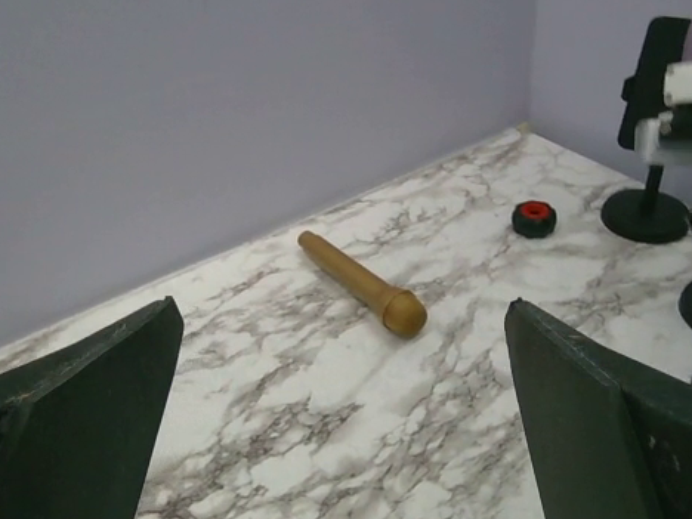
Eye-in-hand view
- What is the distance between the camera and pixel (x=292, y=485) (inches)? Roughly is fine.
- 21 in
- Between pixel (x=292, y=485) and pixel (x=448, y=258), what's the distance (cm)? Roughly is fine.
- 36 cm
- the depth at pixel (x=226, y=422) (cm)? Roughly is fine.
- 59 cm
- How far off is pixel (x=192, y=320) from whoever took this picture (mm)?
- 715 mm
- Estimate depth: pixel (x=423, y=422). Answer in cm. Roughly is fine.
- 56 cm
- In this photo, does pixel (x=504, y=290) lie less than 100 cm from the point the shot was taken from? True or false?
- true
